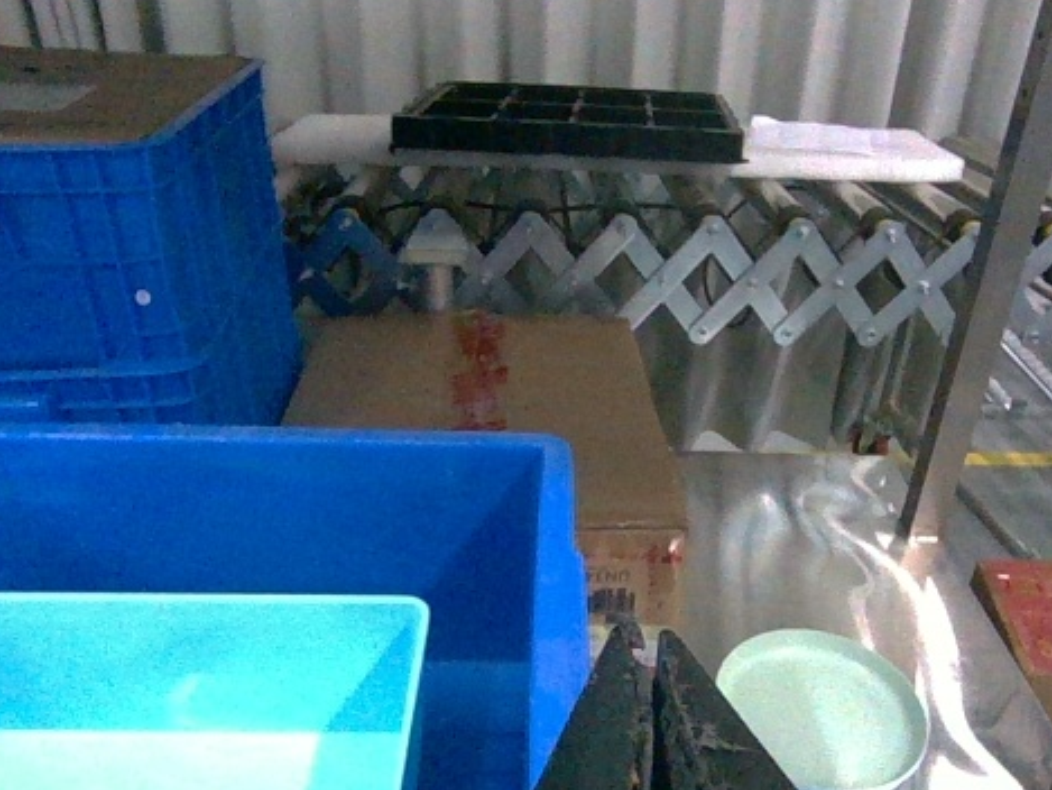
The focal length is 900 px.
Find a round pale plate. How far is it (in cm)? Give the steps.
Pixel: (828, 708)
Opposite edges: (771, 633), (893, 786)
Size in the image = √((893 - 771)² + (786 - 633)²) = 196 px
Physical size ≈ 17.5 cm
Depth = focal length · physical size / size in the image = 900 · 17.5 / 196 = 80.4 cm
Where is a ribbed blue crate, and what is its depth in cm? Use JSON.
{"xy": [77, 779], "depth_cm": 51.2}
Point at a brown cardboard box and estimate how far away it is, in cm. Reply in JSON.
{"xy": [481, 393], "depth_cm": 92.9}
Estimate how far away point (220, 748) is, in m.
0.531
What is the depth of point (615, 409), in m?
0.912
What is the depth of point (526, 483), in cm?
52.8
